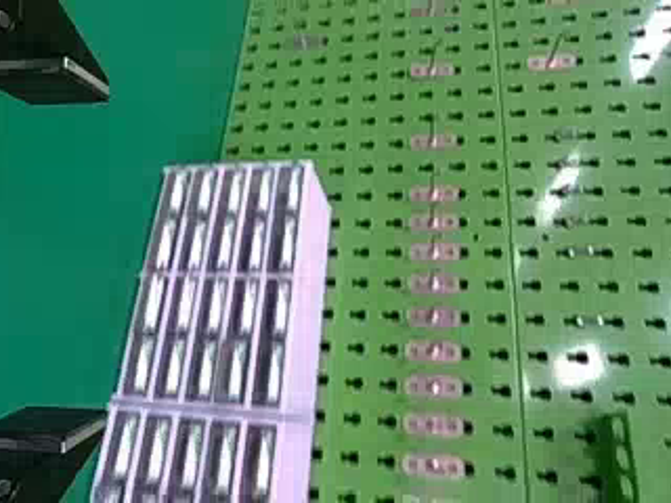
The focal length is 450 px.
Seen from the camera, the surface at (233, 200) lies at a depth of 60 centimetres.
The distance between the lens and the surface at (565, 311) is 63 centimetres.
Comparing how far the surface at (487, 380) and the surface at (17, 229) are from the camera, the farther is the surface at (487, 380).
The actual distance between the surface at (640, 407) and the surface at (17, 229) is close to 73 centimetres.
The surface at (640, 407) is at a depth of 57 centimetres.
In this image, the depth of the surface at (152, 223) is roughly 62 centimetres.
